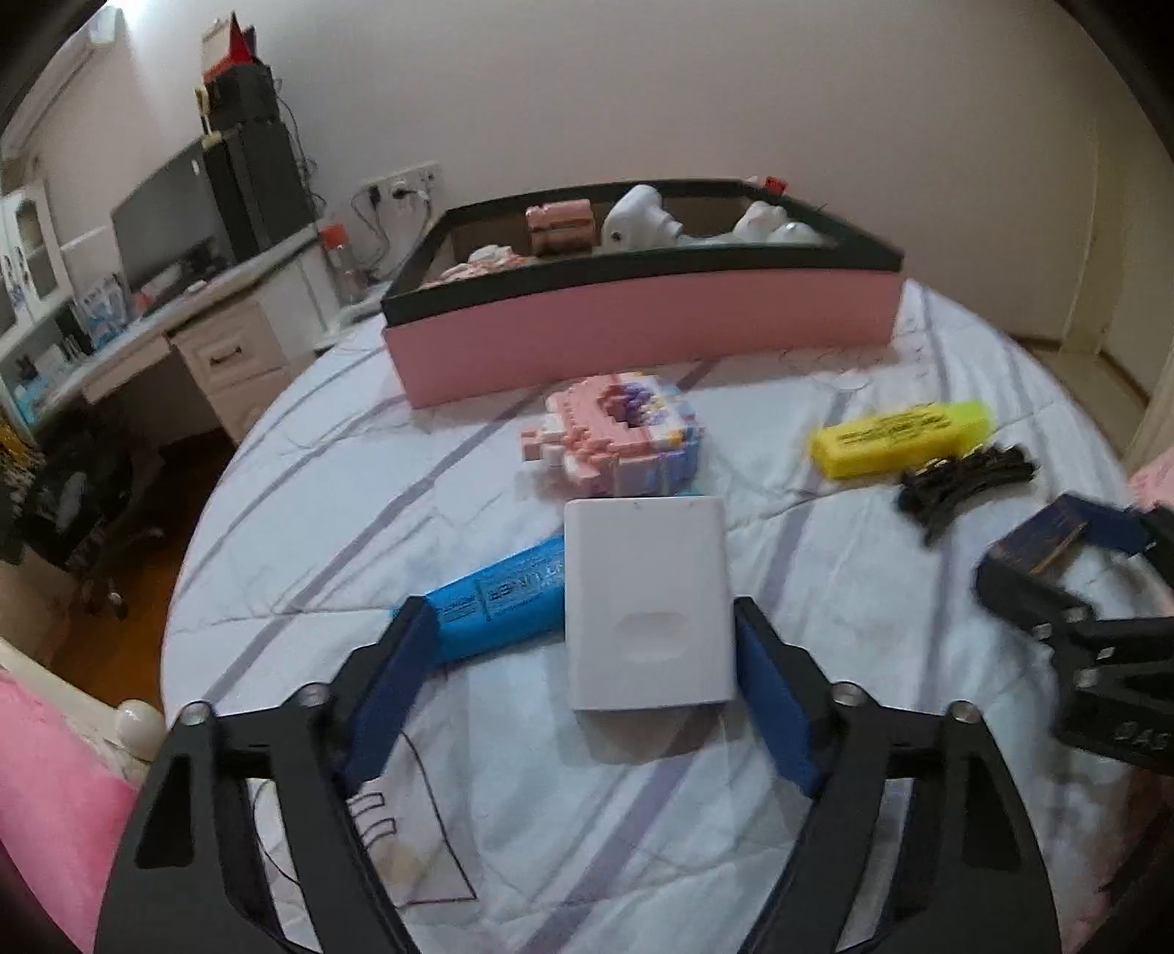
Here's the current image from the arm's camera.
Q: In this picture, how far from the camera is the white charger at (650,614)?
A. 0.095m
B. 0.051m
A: A. 0.095m
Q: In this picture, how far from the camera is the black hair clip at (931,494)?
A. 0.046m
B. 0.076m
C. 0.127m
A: C. 0.127m
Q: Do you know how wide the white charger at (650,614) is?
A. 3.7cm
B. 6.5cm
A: A. 3.7cm
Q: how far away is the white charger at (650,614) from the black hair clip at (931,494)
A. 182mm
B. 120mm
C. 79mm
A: B. 120mm
